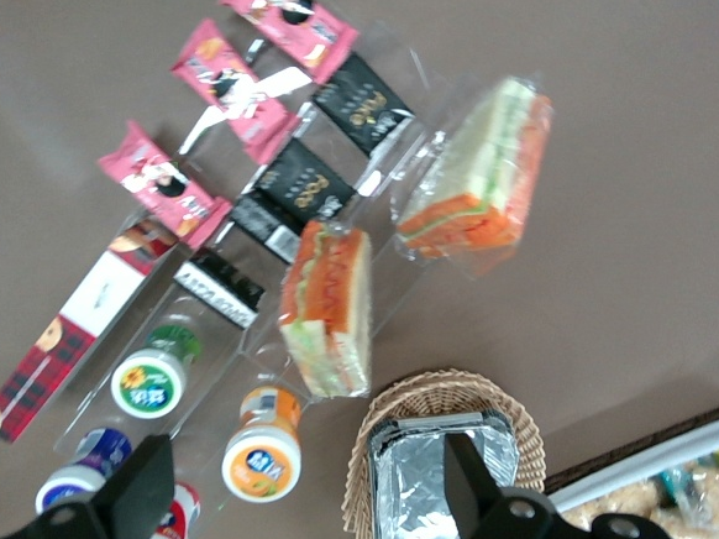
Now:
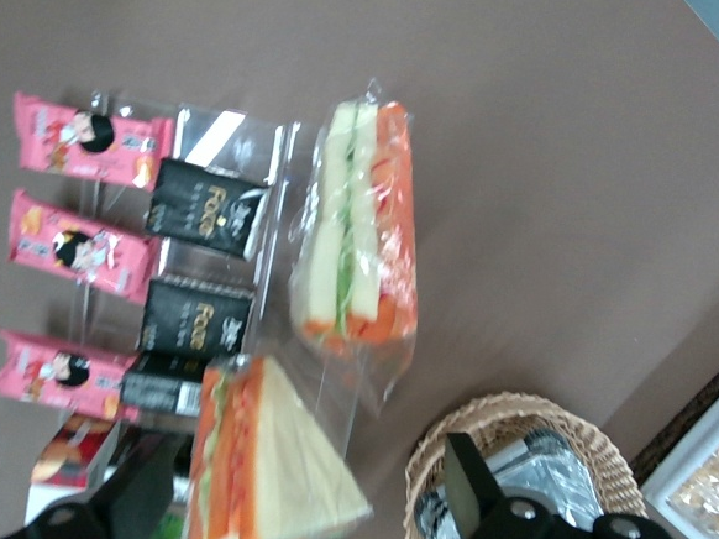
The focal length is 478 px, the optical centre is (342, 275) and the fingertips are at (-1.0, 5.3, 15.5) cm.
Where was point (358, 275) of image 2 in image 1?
[501, 185]
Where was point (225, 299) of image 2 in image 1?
[339, 180]
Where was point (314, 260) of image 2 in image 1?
[477, 159]
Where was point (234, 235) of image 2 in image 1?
[373, 135]
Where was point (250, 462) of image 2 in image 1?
[345, 286]
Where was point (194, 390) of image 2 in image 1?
[287, 234]
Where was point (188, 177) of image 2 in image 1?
[364, 75]
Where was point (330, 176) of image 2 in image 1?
[497, 117]
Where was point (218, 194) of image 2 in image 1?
[379, 99]
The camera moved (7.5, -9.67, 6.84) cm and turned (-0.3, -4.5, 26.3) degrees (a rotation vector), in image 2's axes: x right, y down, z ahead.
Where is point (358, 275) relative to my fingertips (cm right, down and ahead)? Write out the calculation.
Same point in image 1: (501, 185)
Lens distortion: small
Corrected for the turn = (501, 185) rotated by (0.3, 4.5, -26.3) degrees = (484, 109)
Disparity in y = 109 - 275 = -166 px
Pixels from centre = 109 - 275 = -166 px
Depth = (focal length * move down - pixels from centre * move ahead) / disparity = (478 * (-9.67) - (-166) * 6.84) / (-166) = (-4622.26 - (-1135.44)) / (-166) = -3486.82 / (-166) = 21.0 cm
Right of the camera = (x - centre x) * depth / focal length = (358 - 342) * 21.0 / 478 = 0.7 cm
Down from the camera = (y - centre y) * depth / focal length = (275 - 275) * 21.0 / 478 = 0.0 cm
From the fingertips = (right, down, depth) - fingertips = (0.7, 0.0, 21.0) - (-1.0, 5.3, 15.5) = (1.7, -5.3, 5.5) cm
Between the fingers? no
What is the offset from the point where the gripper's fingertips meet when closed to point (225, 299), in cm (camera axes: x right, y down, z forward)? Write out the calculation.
Same point in image 1: (339, 180)
Lens distortion: small
Corrected for the turn = (339, 180) rotated by (0.3, 4.5, -26.3) degrees = (333, 180)
Disparity in y = 180 - 299 = -119 px
Pixels from centre = 180 - 275 = -95 px
Depth = (focal length * move down - pixels from centre * move ahead) / disparity = (478 * (-9.67) - (-95) * 6.84) / (-119) = (-4622.26 - (-649.8)) / (-119) = -3972.46 / (-119) = 33.4 cm
Right of the camera = (x - centre x) * depth / focal length = (225 - 342) * 33.4 / 478 = -8.2 cm
Down from the camera = (y - centre y) * depth / focal length = (299 - 275) * 33.4 / 478 = 1.7 cm
From the fingertips = (right, down, depth) - fingertips = (-8.2, 1.7, 33.4) - (-1.0, 5.3, 15.5) = (-7.2, -3.6, 17.9) cm
Between the fingers? no
